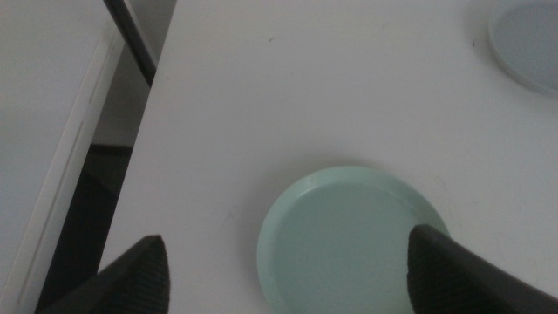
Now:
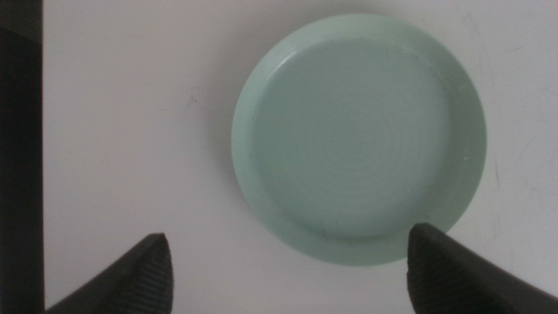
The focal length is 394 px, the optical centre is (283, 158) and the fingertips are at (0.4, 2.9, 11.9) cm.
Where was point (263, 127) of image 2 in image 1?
[282, 240]
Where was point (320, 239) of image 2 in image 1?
out of view
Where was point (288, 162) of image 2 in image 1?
[299, 270]
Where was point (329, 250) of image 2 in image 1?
out of view
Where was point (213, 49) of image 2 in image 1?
[251, 181]
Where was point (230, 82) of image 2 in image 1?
[261, 205]
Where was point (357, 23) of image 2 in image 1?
[357, 173]
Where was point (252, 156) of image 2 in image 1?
[271, 262]
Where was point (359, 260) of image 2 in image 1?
out of view
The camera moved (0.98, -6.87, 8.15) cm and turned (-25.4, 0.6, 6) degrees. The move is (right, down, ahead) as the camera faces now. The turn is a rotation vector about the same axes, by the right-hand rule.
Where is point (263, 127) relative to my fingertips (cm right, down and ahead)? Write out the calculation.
In image 1: (282, 240)
Lens distortion: small
With the camera's turn undone = (282, 240) rotated by (25.4, -0.6, -6) degrees = (277, 63)
Shift in y = 63 - 127 = -64 px
Pixels from centre = 63 - 158 = -95 px
Depth = (focal length * move down - pixels from centre * move ahead) / shift = (394 * (-6.87) - (-95) * 8.15) / (-64) = (-2706.78 - (-774.25)) / (-64) = -1932.53 / (-64) = 30.2 cm
Right of the camera = (x - centre x) * depth / focal length = (263 - 283) * 30.2 / 394 = -1.5 cm
Down from the camera = (y - centre y) * depth / focal length = (127 - 158) * 30.2 / 394 = -2.4 cm
From the fingertips = (right, down, depth) - fingertips = (-1.5, -2.4, 30.2) - (0.4, 2.9, 11.9) = (-1.9, -5.3, 18.3) cm
Would closing now pinch that exact spot? no
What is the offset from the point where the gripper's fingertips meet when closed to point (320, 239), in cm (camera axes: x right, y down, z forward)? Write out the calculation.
In image 1: out of view, so can't triangulate
Depth ≈ 29.2 cm
Right of the camera = (x - centre x) * depth / focal length = (320 - 283) * 29.2 / 394 = 2.7 cm
Down from the camera = (y - centre y) * depth / focal length = (239 - 158) * 29.2 / 394 = 6.0 cm
From the fingertips = (right, down, depth) - fingertips = (2.7, 6.0, 29.2) - (0.4, 2.9, 11.9) = (2.3, 3.1, 17.3) cm
Would closing now pinch that exact spot? no
